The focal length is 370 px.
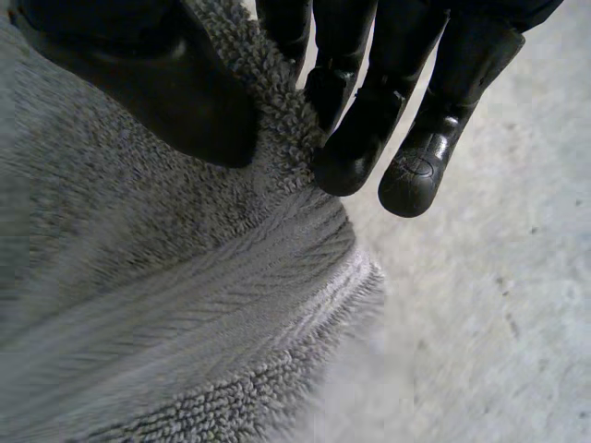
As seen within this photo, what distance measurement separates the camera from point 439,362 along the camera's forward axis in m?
0.552

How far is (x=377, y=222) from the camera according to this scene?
0.606m

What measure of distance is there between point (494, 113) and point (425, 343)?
46.1 cm

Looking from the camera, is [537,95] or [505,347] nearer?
[505,347]

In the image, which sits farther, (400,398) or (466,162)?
(466,162)

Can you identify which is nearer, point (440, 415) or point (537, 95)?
point (440, 415)

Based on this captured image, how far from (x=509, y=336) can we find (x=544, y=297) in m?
0.094

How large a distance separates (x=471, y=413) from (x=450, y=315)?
14.3cm

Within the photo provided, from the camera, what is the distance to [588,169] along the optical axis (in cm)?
66.9

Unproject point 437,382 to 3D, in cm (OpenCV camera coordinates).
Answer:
(21.8, 24.7, 54.3)

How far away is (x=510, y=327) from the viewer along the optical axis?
58.0 centimetres

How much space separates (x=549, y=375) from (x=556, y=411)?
0.162 feet

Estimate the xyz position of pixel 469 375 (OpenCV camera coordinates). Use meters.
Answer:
(0.271, 0.240, 0.552)

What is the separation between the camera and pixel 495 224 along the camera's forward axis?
0.632 metres

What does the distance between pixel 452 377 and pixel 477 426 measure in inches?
2.88

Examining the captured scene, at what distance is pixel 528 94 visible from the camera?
2.339ft

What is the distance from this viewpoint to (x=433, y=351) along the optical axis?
0.555 metres

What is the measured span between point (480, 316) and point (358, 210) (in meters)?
0.258

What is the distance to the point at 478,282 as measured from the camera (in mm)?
598

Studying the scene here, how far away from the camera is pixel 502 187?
0.654 m

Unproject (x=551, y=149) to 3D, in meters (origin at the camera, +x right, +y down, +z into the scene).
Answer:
(0.490, -0.131, 0.681)
